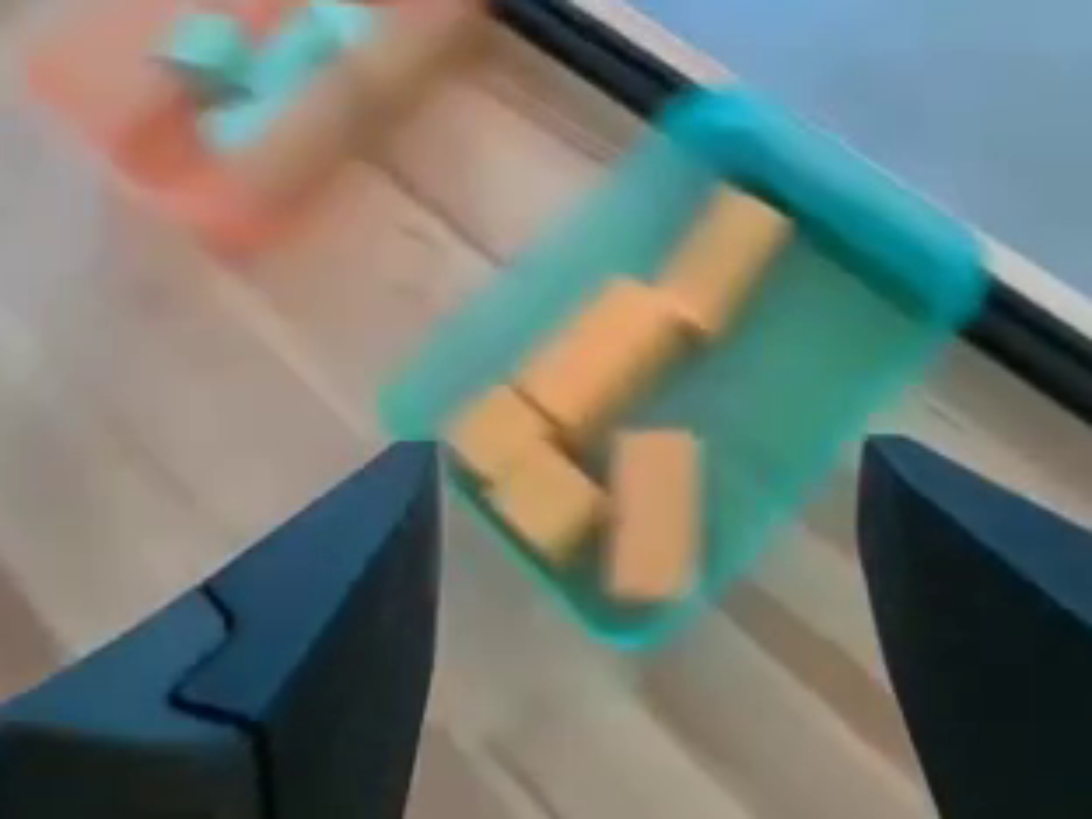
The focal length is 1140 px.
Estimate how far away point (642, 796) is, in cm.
37.9
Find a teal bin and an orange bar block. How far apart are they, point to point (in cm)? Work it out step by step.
Teal bin: pixel (869, 292), depth: about 45.1 cm
Orange bar block: pixel (621, 341), depth: about 42.8 cm
Difference in the image plane: about 10.1 cm
Depth difference = 45.1 - 42.8 = 2.3 cm
Straight-line distance = sqrt(difference in the image plane^2 + depth difference^2) = sqrt(10.1^2 + 2.3^2) = 10.4 cm
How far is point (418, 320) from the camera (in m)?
0.480
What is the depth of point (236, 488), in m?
0.454
